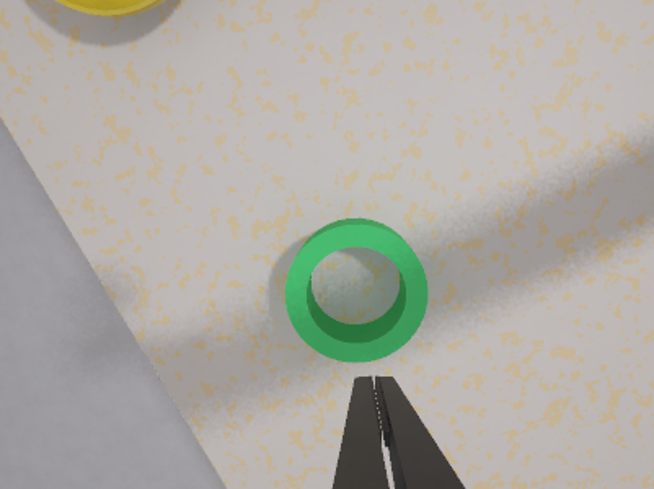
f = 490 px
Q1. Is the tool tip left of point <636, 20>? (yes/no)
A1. Yes

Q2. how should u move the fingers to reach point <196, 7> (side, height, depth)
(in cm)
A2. Left 11.5cm, up 16.9cm, forward 28.4cm

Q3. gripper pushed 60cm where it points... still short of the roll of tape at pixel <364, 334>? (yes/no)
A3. No

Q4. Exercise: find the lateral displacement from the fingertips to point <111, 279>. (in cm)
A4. Left 20.4cm

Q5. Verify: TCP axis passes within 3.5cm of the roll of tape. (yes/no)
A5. No

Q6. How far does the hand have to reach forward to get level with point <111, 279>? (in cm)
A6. Approximately 28.2cm

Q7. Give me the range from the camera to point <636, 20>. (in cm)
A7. Approximately 35.8cm

